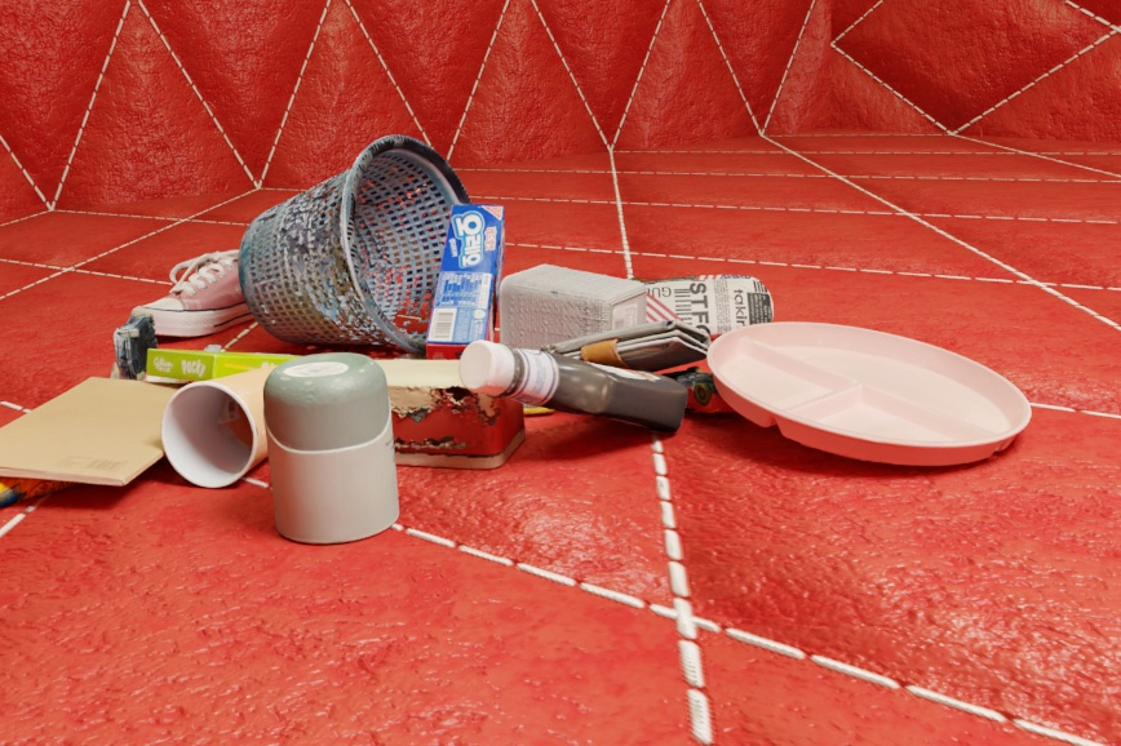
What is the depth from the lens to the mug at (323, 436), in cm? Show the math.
Edges: (321, 353), (337, 544)
Physical span across the line of sight ≈ 12.7 cm
Span in pixels = √((337 − 321)² + (544 − 353)²) = 192 px
Focal length ≈ 1190 px
Depth = focal length × physical span / span in pixels = 1190 × 12.7 / 192 = 78.7 cm
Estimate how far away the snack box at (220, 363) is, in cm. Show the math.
Edges: (146, 353), (290, 359)
Physical span across the line of sight ≈ 13.0 cm
Span in pixels = √((290 − 146)² + (359 − 353)²) = 144 px
Depth = focal length × physical span / span in pixels = 1190 × 13.0 / 144 = 107.4 cm
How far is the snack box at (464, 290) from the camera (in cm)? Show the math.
Edges: (477, 204), (456, 357)
Physical span across the line of sight ≈ 14.8 cm
Span in pixels = √((477 − 456)² + (357 − 204)²) = 154 px
Depth = focal length × physical span / span in pixels = 1190 × 14.8 / 154 = 114.4 cm
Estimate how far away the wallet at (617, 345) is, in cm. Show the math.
Edges: (544, 350), (706, 331)
Physical span across the line of sight ≈ 13.4 cm
Span in pixels = √((706 − 544)² + (350 − 331)²) = 163 px
Depth = focal length × physical span / span in pixels = 1190 × 13.4 / 163 = 97.8 cm
